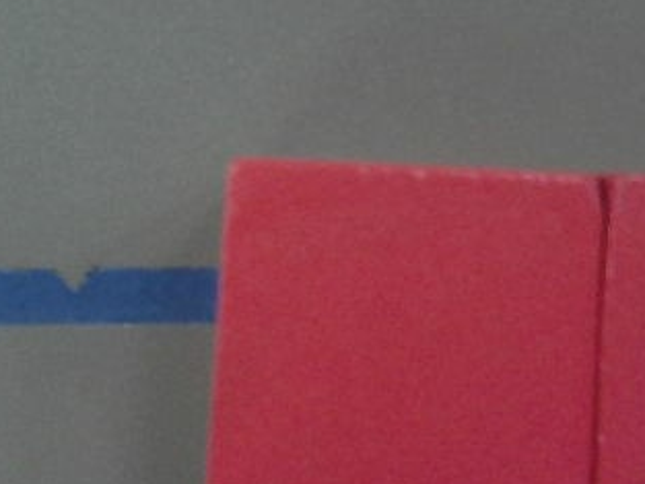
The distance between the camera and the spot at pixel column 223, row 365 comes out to 13.0 centimeters.
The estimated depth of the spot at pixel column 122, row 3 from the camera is 17.2 centimeters.
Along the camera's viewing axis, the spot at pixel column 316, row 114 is 17.3 centimeters out.
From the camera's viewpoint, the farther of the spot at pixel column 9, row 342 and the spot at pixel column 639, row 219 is the spot at pixel column 9, row 342.
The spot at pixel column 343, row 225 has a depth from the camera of 12.8 centimeters.
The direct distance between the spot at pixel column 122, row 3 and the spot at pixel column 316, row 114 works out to 4.1 centimeters.
